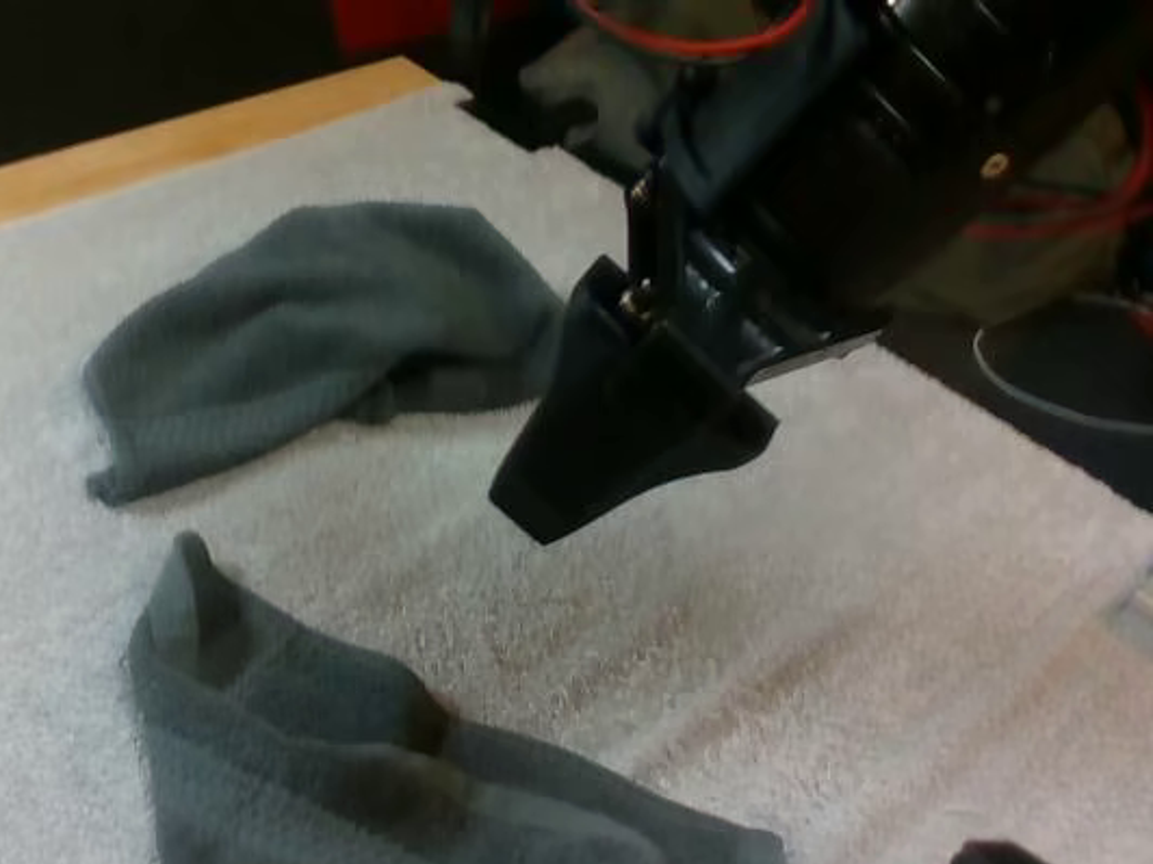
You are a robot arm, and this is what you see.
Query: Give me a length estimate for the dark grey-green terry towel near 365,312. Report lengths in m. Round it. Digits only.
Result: 0.21
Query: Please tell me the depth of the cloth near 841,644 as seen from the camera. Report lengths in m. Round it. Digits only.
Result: 0.51
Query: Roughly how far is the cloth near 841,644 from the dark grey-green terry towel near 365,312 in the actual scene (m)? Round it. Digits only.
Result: 0.24
